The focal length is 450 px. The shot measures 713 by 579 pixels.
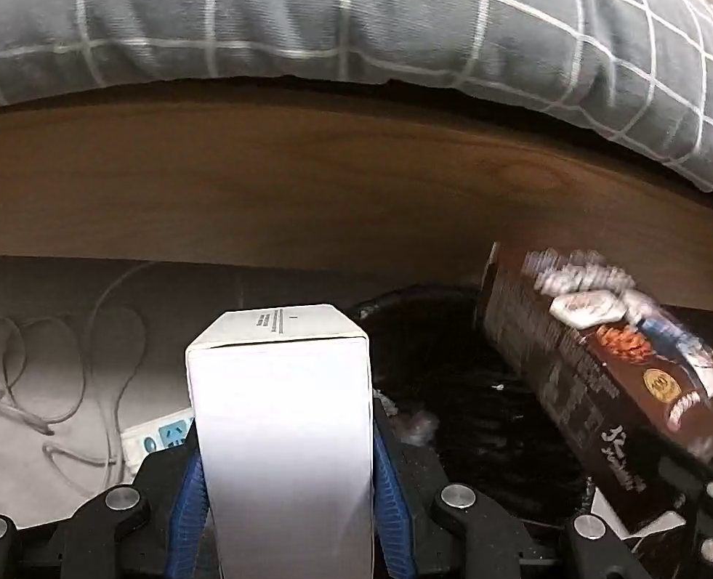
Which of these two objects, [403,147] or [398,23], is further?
[403,147]

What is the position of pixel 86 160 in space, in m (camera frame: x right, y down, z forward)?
(-0.144, -0.073, 0.204)

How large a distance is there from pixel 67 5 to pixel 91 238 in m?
0.20

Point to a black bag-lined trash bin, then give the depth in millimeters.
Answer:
[467, 407], 460 millimeters

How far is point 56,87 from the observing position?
0.455 ft

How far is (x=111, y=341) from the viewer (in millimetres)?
517

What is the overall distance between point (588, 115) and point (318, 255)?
20.8 cm

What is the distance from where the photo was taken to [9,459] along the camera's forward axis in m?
0.42

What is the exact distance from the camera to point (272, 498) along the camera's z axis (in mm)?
91

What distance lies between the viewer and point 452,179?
24.3cm

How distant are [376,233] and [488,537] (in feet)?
0.80

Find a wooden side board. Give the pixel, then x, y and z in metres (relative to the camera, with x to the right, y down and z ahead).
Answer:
(293,181), at (-0.034, -0.059, 0.240)

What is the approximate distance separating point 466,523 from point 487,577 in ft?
0.04

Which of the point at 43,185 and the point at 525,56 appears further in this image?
the point at 43,185

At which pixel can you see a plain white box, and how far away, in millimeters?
[285, 407], 91 millimeters

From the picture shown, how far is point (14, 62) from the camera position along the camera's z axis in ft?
0.39

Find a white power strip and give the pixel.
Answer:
(155, 439)

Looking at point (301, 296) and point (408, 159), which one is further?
point (301, 296)

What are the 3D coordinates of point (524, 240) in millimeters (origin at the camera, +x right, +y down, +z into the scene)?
(122, -35, 307)

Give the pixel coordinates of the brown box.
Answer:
(620, 385)

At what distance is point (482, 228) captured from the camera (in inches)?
11.48

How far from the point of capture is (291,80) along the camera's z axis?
0.19 metres
